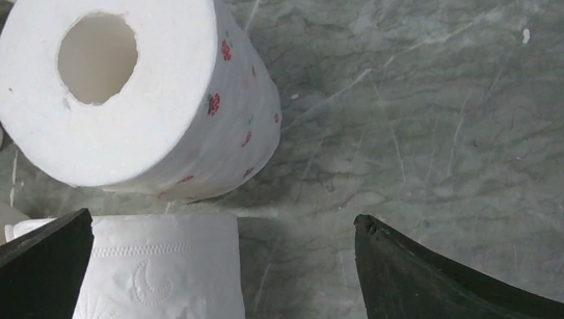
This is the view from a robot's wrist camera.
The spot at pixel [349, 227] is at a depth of twenty-seven centimetres.
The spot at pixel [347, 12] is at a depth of twenty-eight centimetres.
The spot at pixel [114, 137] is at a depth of eighteen centimetres.
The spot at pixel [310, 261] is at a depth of twenty-seven centimetres.
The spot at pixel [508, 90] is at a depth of twenty-six centimetres.
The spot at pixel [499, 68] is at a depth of twenty-six centimetres.
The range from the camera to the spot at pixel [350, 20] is twenty-eight centimetres.
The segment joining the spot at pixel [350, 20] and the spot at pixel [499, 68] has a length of nine centimetres.
